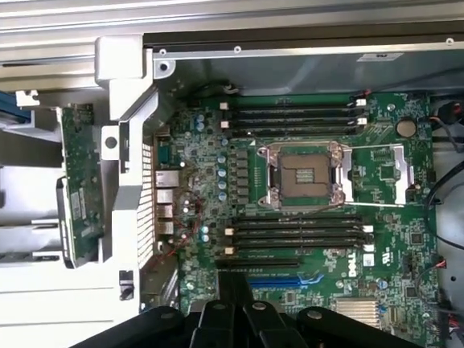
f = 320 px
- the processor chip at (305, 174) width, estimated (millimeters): 54
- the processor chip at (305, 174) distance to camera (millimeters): 353
